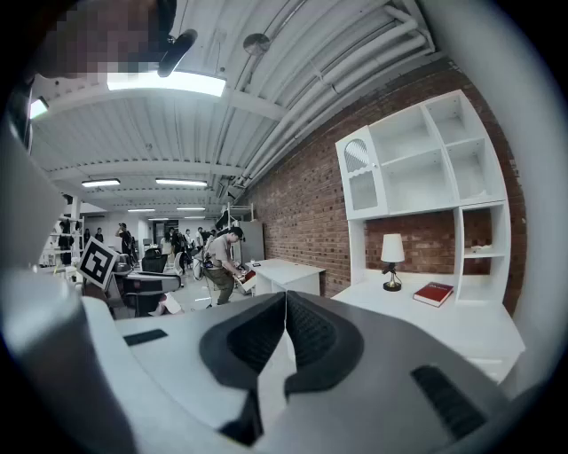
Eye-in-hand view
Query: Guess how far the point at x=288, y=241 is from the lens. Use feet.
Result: 7.2 feet
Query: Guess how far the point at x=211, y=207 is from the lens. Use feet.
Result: 17.1 feet
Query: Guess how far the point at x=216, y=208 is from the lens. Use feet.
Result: 17.2 feet
